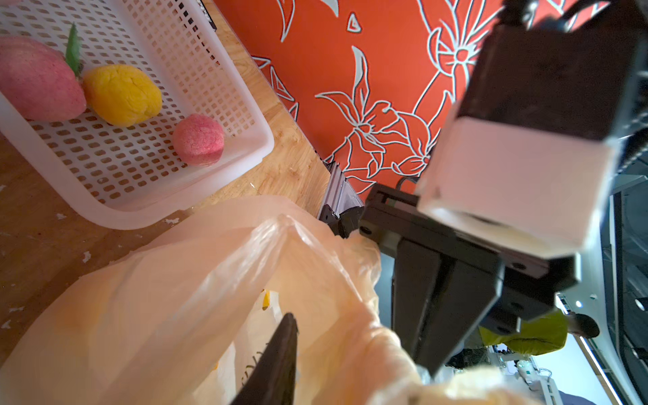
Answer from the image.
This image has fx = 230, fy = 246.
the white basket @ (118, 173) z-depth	271 millimeters
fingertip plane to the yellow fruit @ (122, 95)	210 millimeters
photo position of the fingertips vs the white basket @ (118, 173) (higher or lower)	lower
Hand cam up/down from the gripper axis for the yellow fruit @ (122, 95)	up
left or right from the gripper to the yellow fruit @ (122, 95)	left
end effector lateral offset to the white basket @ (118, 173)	left 250 millimeters
